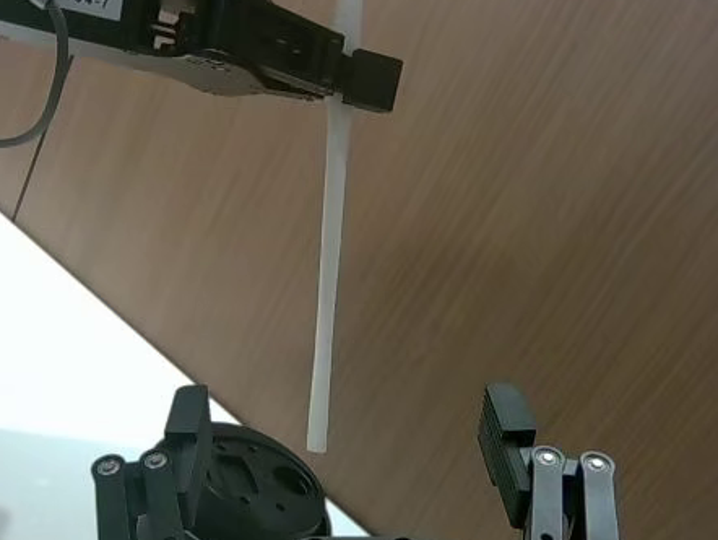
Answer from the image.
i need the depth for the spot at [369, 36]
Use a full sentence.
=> In this image, the depth of the spot at [369, 36] is roughly 48.2 cm.
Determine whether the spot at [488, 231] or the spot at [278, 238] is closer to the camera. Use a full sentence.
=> Comparing the spot at [488, 231] and the spot at [278, 238], the smaller distance from the camera belongs to the spot at [488, 231].
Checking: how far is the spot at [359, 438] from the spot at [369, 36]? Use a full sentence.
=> A straight line from the spot at [359, 438] to the spot at [369, 36] would be 29.7 cm long.
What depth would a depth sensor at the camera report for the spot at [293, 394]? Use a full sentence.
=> From where the picture was taken, the spot at [293, 394] is about 49.7 cm away.
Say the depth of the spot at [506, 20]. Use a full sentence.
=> From the viewpoint of this photo, the spot at [506, 20] is 44.2 cm away.
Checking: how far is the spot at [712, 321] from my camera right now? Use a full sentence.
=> The spot at [712, 321] appears at a camera distance of 38.4 cm.
